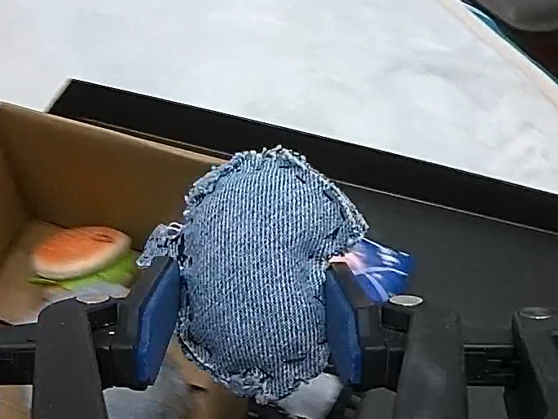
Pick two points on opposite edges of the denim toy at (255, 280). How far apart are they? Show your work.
Actual size ≈ 5.4 cm
Edges: (190, 357), (336, 187)
Size in pixels = sqrt((336 - 190)^2 + (357 - 187)^2) = 224 px
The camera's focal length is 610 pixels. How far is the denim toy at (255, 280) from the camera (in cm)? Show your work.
Distance from the camera = focal length * actual size / size in pixels = 610 * 5.4 / 224 = 14.7 cm
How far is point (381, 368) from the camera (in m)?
0.097
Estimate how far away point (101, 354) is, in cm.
9.8
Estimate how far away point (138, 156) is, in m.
0.259
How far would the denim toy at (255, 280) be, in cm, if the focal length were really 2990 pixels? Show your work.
Distance from the camera = focal length * actual size / size in pixels = 2990 * 5.4 / 224 = 72.1 cm
